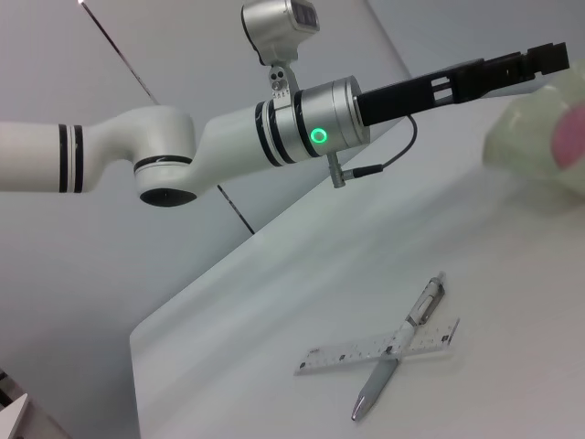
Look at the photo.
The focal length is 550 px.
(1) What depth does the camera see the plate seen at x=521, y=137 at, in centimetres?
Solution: 51.7 cm.
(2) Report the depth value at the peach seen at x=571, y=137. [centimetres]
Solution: Its depth is about 43.6 cm.
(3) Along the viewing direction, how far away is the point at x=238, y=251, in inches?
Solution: Approximately 33.2 in.
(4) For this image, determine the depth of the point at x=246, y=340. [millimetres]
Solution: About 577 mm from the camera.
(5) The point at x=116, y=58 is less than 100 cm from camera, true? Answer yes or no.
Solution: Yes.
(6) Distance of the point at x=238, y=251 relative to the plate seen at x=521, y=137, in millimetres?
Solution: I get 460 mm.
